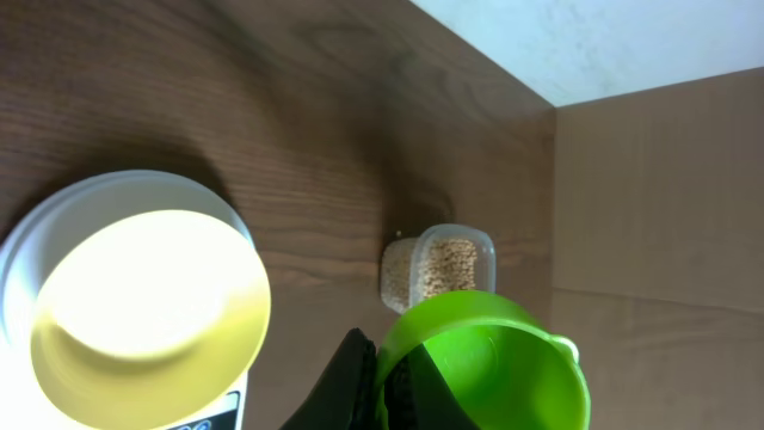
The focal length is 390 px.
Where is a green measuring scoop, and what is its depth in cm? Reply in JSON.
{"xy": [507, 364], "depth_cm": 10.0}
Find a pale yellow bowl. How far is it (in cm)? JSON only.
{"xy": [152, 312], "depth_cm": 23.5}
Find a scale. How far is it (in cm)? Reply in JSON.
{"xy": [115, 196], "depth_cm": 21.9}
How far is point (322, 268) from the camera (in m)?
0.390
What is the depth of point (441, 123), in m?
0.546
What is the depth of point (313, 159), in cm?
38.2
